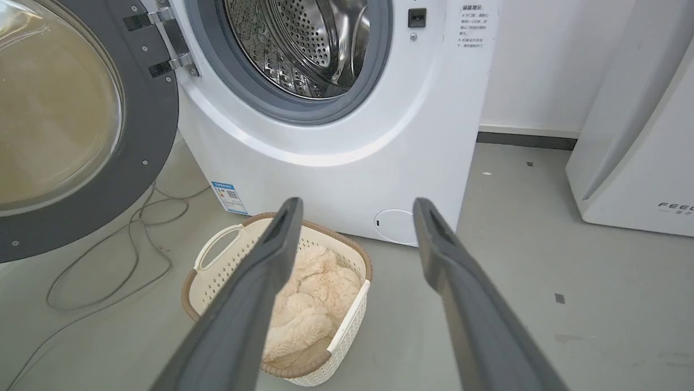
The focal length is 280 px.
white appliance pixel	(648, 130)
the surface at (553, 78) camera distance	739 millimeters
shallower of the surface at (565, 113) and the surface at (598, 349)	the surface at (598, 349)
